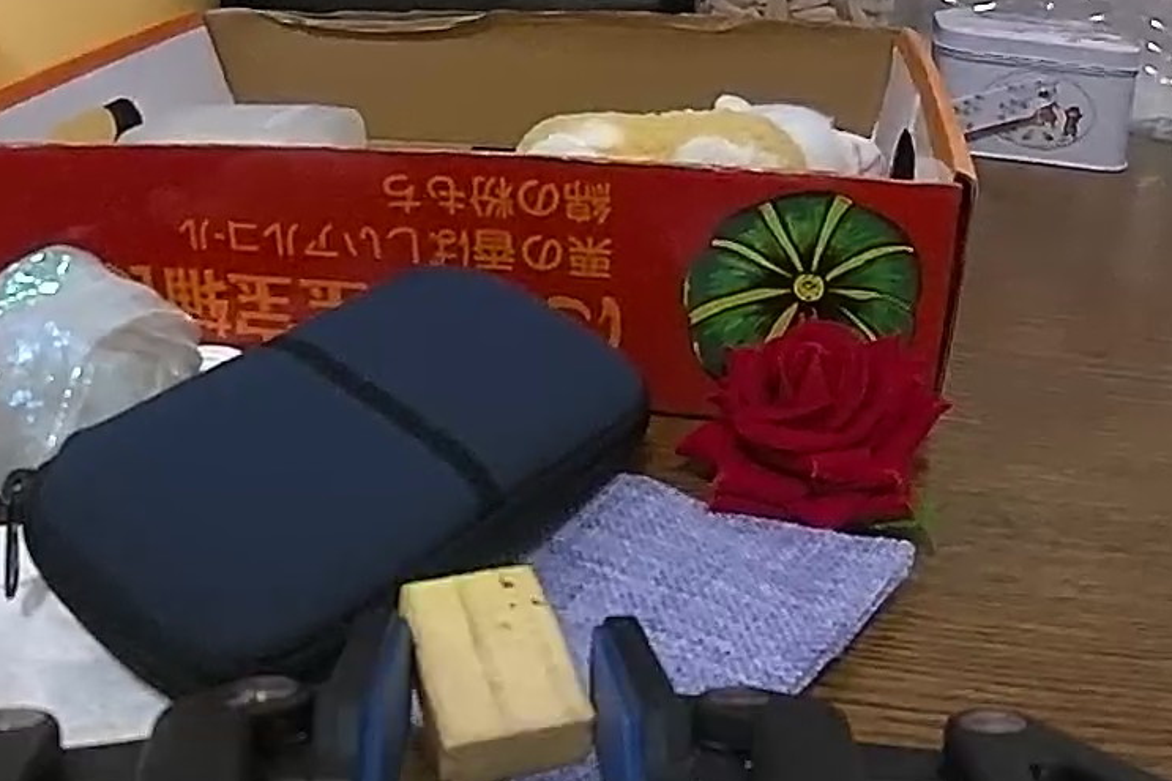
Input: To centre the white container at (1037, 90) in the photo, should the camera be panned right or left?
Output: right
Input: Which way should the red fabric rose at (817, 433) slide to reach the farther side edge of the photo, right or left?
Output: left
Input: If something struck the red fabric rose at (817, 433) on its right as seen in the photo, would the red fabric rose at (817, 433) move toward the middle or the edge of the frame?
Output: the middle
